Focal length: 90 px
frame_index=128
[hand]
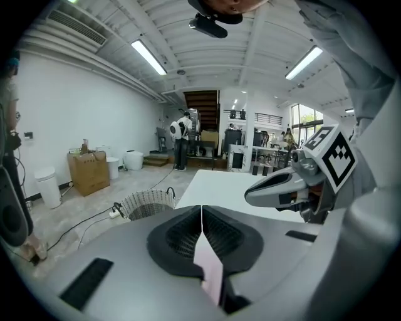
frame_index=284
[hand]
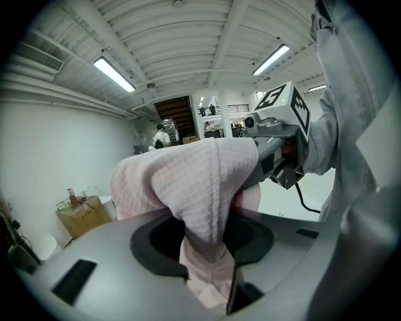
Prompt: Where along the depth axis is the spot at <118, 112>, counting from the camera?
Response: 7.1 ft

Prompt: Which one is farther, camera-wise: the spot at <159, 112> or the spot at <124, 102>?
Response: the spot at <159, 112>

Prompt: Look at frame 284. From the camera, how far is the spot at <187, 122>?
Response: 14.1 ft

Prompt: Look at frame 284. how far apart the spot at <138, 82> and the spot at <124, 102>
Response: 3.9 ft

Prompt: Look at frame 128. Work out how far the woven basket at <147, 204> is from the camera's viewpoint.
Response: 2.4 ft

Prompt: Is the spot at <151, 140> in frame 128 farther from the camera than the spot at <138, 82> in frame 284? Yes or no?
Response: yes

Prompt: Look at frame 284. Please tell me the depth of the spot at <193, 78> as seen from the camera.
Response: 7.4 ft

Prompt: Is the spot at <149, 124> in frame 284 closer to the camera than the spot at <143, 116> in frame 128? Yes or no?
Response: no

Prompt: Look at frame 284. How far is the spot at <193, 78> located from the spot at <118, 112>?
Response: 8.1 ft

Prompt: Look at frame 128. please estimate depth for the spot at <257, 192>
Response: 0.4 ft

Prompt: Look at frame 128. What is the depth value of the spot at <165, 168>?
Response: 8.7 ft

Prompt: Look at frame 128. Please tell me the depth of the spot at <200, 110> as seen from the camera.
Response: 13.0 ft

